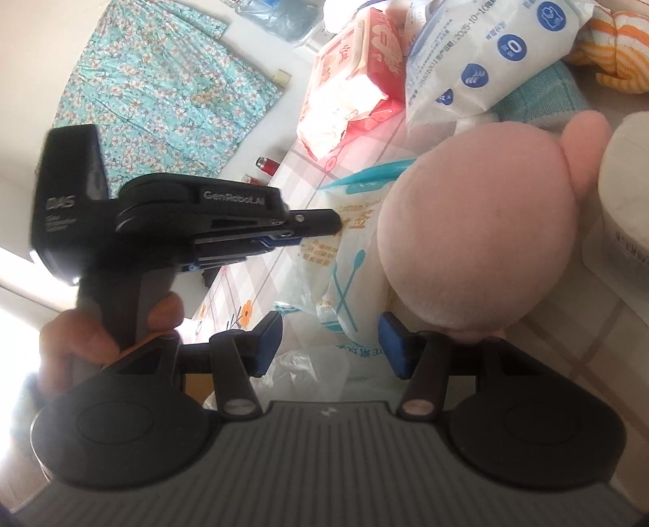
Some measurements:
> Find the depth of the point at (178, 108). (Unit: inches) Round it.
55
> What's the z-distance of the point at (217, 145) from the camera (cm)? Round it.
158
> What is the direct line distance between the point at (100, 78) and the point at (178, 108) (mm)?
543
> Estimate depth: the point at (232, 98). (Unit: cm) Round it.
146
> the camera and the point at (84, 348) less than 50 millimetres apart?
No.
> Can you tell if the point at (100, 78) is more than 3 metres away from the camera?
No.
